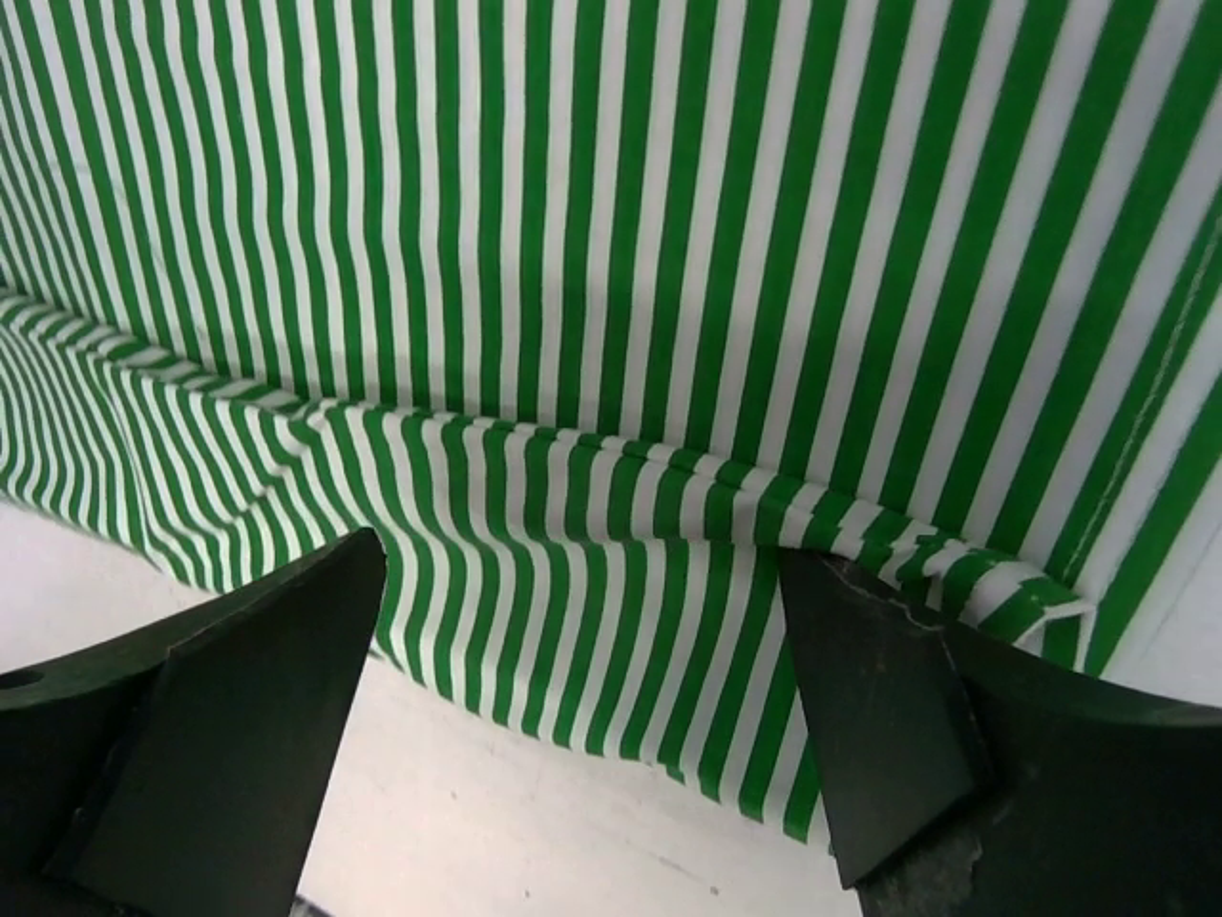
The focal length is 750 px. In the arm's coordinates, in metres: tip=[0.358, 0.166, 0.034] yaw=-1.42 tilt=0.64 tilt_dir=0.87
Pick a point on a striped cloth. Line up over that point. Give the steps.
Striped cloth: pixel (871, 300)
Where the gripper would land: (603, 530)
Offset right in the image ≈ 0.047 m
Offset up in the image ≈ 0.051 m
Image right, in the arm's axes = (cos(yaw), sin(yaw)) = (cos(-1.42), sin(-1.42)) = (0.150, -0.989)
Image up, in the arm's axes = (-sin(yaw), cos(yaw)) = (0.989, 0.150)
Move = offset right × image right + offset up × image up = 0.047 × (0.150, -0.989) + 0.051 × (0.989, 0.150) = (0.057, -0.039) m
Target = tip + move = (0.358, 0.166) + (0.057, -0.039) = (0.415, 0.127) m
Length of the move = √(0.057² + (-0.039)²) = 0.069 m
Lined up before the move (within 0.02 m)? 0.069 ≥ 0.02, so no
